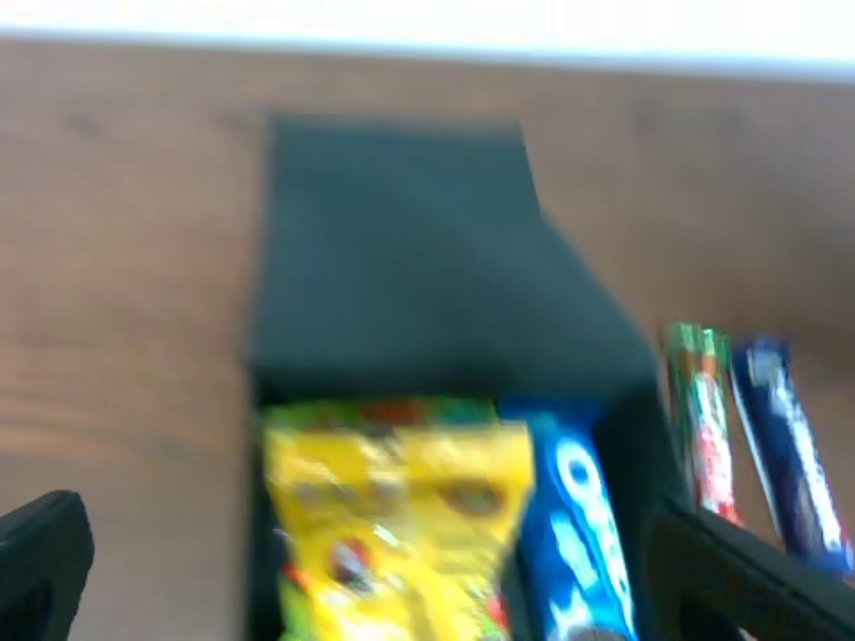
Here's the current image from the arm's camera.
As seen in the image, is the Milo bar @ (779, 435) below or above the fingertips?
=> above
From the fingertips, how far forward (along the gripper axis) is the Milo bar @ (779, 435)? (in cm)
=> 20.5 centimetres
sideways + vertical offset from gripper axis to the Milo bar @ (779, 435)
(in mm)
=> 246 millimetres right / 138 millimetres down
